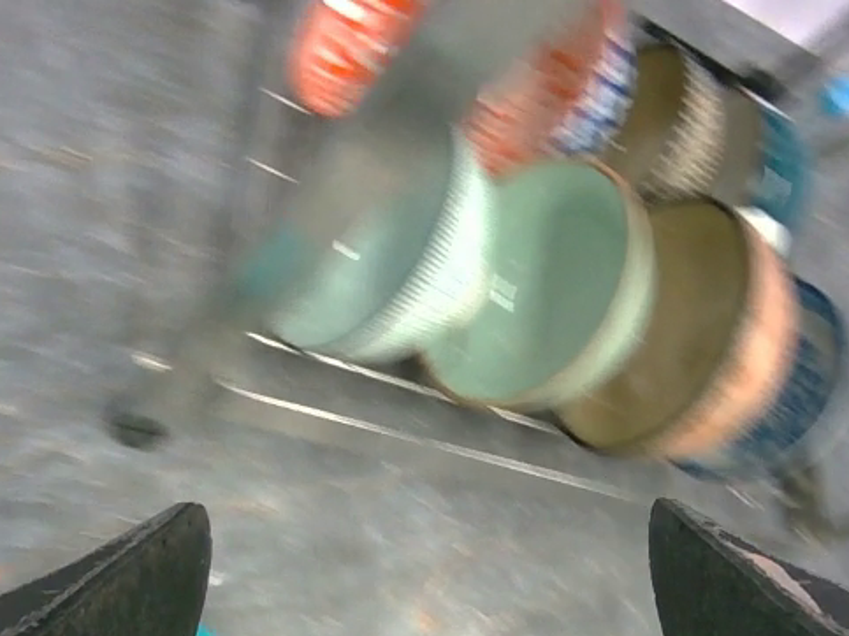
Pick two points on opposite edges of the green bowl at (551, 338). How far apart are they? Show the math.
Actual size ≈ 10.9 cm
Edges: (504, 406), (610, 172)
Size in the image = √((610 − 504)² + (406 − 172)²) = 257 px
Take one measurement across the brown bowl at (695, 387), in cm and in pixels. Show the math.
Actual size ≈ 10.6 cm
Edges: (641, 456), (750, 227)
Size in the image = √((750 − 641)² + (456 − 227)²) = 254 px
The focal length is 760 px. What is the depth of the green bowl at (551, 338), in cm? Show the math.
Depth = focal length × actual size ÷ size in the image = 760 × 10.9 ÷ 257 = 32.2 cm
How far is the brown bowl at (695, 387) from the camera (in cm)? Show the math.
Depth = focal length × actual size ÷ size in the image = 760 × 10.6 ÷ 254 = 31.7 cm
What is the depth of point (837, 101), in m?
0.782
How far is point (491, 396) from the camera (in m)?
0.341
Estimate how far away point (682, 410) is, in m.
0.316
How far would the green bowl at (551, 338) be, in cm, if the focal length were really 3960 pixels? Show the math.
Depth = focal length × actual size ÷ size in the image = 3960 × 10.9 ÷ 257 = 168.0 cm
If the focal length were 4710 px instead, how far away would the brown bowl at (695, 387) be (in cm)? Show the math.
Depth = focal length × actual size ÷ size in the image = 4710 × 10.6 ÷ 254 = 196.6 cm
